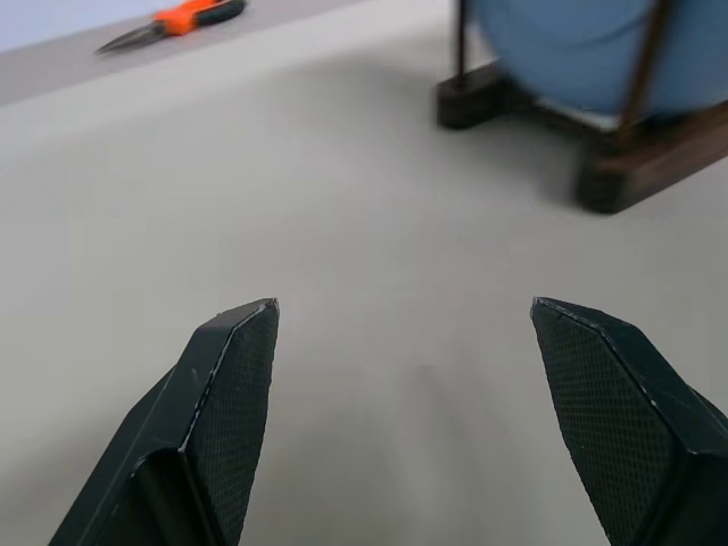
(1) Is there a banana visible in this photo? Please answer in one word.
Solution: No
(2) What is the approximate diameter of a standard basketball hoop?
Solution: A standard basketball hoop has an inner diameter of approximately 46 centimetres, or 18 inches.
(3) distance camera the blue plate seen at x=575, y=46
Give it in cm.
Solution: 16.5 cm
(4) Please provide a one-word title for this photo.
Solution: Workspace
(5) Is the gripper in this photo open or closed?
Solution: The gripper is open, with a wide gap between its two fingers.
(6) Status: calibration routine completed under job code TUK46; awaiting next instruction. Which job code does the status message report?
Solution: Job code TUK46
(7) How much extra depth does point x=580, y=197 have over point x=579, y=447, in cm?
Solution: 10.0 cm
(8) Along the viewing direction, how far away is point x=573, y=395, in cm?
Solution: 8.4 cm
(9) Which lies at the greater depth: point x=598, y=433 or point x=269, y=302?
Solution: point x=269, y=302
